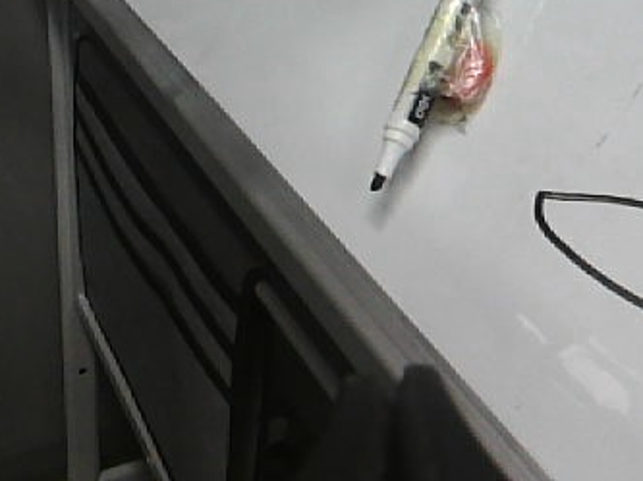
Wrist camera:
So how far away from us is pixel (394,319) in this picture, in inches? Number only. 14.4
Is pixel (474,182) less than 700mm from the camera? Yes.
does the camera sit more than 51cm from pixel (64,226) Yes.
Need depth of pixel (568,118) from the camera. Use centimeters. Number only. 35.1
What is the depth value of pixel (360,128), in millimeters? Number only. 428
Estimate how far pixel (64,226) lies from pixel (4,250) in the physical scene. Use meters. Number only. 0.082
